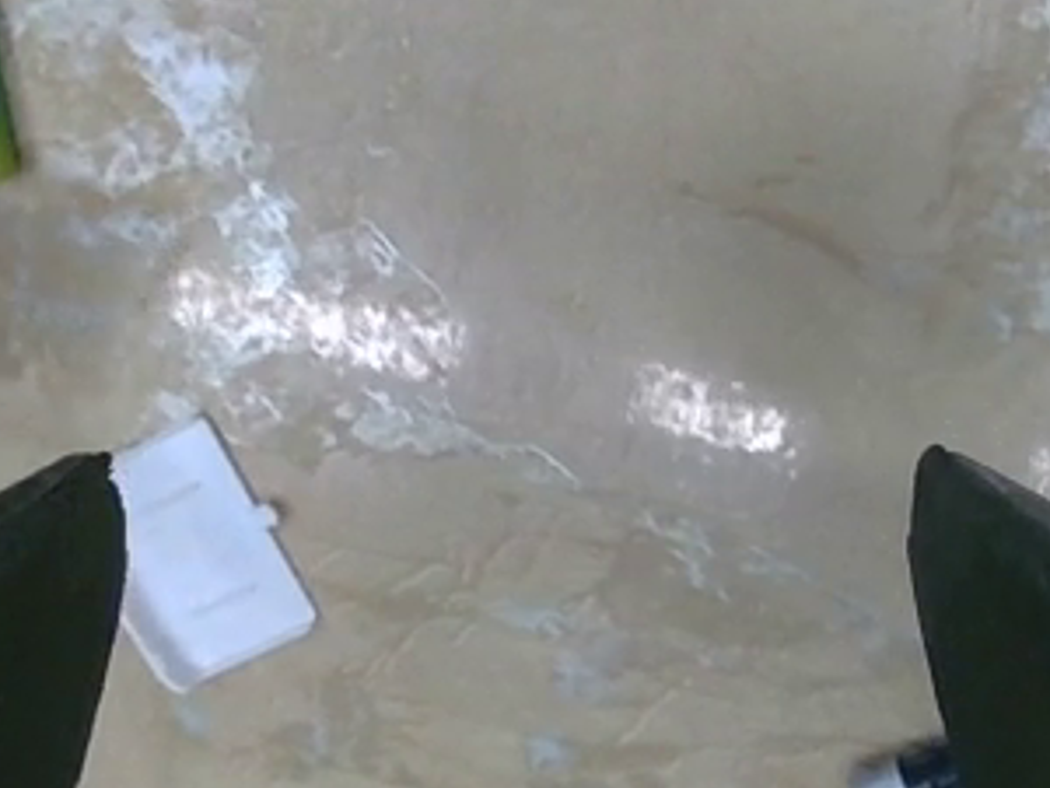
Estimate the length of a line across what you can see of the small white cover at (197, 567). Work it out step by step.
Physical size ≈ 4.8 cm
Edge pixels: (144, 445), (239, 663)
Apparent size = √((239 − 144)² + (663 − 445)²) = 238 px
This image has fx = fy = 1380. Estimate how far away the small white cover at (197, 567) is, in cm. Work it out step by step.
Depth = focal length × physical size / apparent size = 1380 × 4.8 / 238 = 27.8 cm
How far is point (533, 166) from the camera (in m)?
0.25
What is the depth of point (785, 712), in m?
0.26
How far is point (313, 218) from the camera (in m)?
0.26
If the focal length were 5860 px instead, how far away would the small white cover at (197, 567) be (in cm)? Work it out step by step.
Depth = focal length × physical size / apparent size = 5860 × 4.8 / 238 = 118.2 cm
